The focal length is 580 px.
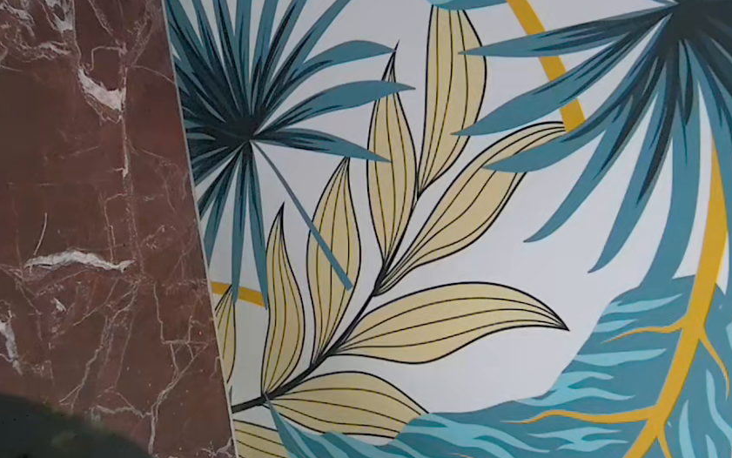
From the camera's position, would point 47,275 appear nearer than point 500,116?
Yes

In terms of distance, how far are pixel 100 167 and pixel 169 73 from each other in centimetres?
16.9

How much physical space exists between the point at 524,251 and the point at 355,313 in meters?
0.178

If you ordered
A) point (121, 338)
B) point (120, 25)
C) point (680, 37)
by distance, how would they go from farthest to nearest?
point (680, 37), point (120, 25), point (121, 338)

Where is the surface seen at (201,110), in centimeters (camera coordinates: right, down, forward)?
(-20.3, -13.8, 69.6)

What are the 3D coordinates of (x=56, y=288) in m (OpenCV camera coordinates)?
(-0.242, 0.046, 0.419)

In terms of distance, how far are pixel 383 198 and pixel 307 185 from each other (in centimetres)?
8.5

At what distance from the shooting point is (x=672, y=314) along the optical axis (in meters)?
0.595

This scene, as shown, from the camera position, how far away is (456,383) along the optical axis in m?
0.653

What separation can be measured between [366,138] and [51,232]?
343 mm

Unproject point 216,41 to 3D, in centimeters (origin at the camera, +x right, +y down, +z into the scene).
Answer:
(-18.0, -21.4, 68.0)

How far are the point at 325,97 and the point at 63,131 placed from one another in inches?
11.74

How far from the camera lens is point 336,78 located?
646 millimetres

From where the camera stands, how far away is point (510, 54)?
60.1 centimetres

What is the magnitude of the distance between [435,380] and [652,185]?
0.256 metres

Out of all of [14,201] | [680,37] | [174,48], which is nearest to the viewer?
[14,201]

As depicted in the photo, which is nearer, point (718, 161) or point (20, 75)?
point (20, 75)

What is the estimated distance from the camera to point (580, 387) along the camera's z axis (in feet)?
2.041

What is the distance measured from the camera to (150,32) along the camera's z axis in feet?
1.914

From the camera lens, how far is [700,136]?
1.884 feet

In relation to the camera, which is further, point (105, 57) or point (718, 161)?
point (718, 161)

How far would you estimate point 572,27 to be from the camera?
0.587 m

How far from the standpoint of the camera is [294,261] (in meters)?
0.686
